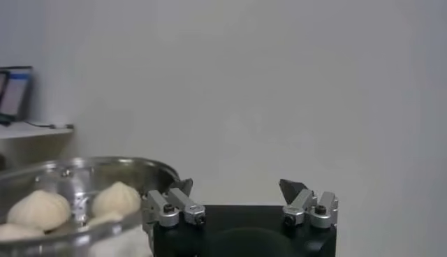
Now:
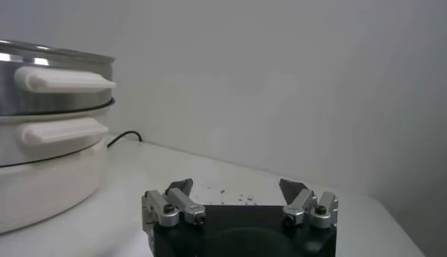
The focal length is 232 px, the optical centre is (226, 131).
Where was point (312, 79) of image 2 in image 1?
[416, 173]
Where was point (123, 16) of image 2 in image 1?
[190, 107]
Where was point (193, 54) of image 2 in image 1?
[259, 142]
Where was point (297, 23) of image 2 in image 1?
[385, 107]
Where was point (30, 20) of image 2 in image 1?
[117, 114]
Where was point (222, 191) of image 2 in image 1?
out of view
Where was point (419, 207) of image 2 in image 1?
out of view
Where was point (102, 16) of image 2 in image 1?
[172, 108]
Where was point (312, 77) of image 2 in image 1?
[416, 172]
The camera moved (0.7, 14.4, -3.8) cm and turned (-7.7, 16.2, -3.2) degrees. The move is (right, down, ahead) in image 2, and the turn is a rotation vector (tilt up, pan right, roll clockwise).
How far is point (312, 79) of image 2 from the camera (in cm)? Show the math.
In image 1: (416, 173)
Lens distortion: small
Corrected for the turn = (416, 173) rotated by (7.7, -16.2, 3.2) degrees = (322, 144)
Disparity in y = 144 - 79 = 65 px
Pixels from centre = 144 - 131 = 13 px
Depth = (focal length * move down - pixels from centre * move ahead) / disparity = (232 * 14.4 - 13 * (-3.8)) / 65 = (3340.8 - (-49.4)) / 65 = 3390.2 / 65 = 52.2 cm
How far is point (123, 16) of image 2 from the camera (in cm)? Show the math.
In image 1: (190, 107)
Lens distortion: small
Corrected for the turn = (190, 107) rotated by (7.7, -16.2, 3.2) degrees = (118, 67)
Disparity in y = 67 - 16 = 51 px
Pixels from centre = 67 - 131 = -64 px
Depth = (focal length * move down - pixels from centre * move ahead) / disparity = (232 * 14.4 - (-64) * (-3.8)) / 51 = (3340.8 - 243.2) / 51 = 3097.6 / 51 = 60.7 cm
